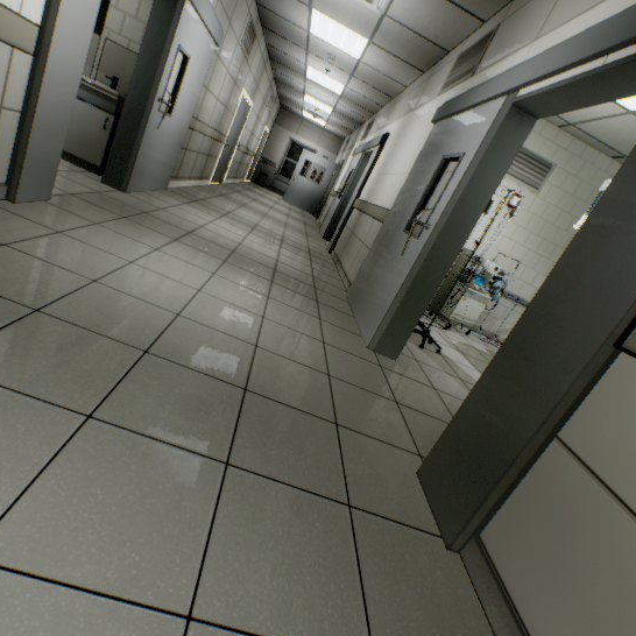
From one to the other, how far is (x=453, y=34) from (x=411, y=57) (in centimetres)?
121

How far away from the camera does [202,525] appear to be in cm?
113

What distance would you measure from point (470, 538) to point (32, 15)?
11.7 feet

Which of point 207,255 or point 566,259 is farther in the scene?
point 207,255

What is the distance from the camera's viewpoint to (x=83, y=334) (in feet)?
5.40

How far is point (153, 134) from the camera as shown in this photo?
424 cm

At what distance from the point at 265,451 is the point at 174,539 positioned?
0.51 m

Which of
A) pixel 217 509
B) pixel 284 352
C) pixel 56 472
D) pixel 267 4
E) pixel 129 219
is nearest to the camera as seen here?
pixel 56 472

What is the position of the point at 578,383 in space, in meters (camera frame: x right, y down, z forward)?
(0.87, 0.22, 1.28)

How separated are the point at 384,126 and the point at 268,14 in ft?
9.39

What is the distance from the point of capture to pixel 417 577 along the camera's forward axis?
1335mm

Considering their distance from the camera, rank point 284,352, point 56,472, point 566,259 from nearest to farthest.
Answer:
1. point 56,472
2. point 566,259
3. point 284,352

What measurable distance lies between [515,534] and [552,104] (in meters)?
2.44

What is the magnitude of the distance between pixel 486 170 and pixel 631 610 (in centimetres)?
256

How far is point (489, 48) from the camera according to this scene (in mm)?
3457

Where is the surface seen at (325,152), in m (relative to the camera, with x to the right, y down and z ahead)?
(0.32, -7.36, 16.08)

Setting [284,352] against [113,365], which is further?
[284,352]

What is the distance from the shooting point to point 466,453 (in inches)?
63.4

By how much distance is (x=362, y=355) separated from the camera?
9.85 ft

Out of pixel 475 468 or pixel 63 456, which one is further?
pixel 475 468

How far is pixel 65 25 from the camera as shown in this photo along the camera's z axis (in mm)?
2272

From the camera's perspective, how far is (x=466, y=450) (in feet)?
5.31

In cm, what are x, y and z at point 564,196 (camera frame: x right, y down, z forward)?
(386, -192, 583)
